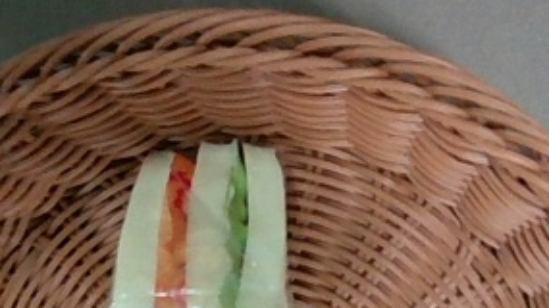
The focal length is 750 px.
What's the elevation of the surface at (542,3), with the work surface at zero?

0 mm.

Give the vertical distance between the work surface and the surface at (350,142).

25 mm.

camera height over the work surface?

261 mm.

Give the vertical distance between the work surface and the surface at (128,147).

27 mm.

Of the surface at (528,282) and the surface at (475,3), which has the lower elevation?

The surface at (475,3).

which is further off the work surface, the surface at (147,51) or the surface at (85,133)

The surface at (147,51).

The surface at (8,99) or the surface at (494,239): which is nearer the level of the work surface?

The surface at (494,239).

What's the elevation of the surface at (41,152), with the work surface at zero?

40 mm.

